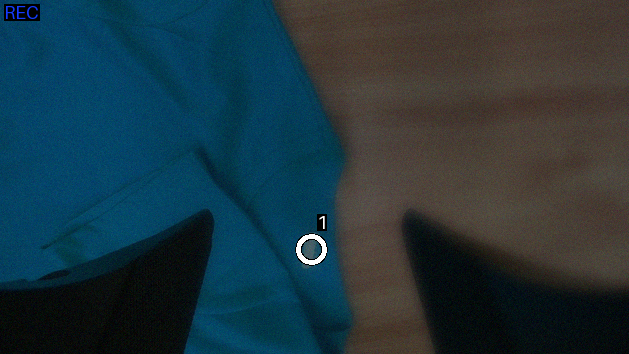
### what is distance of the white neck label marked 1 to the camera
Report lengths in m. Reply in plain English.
The depth is 0.258 m.

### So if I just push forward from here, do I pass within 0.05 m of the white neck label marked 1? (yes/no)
no

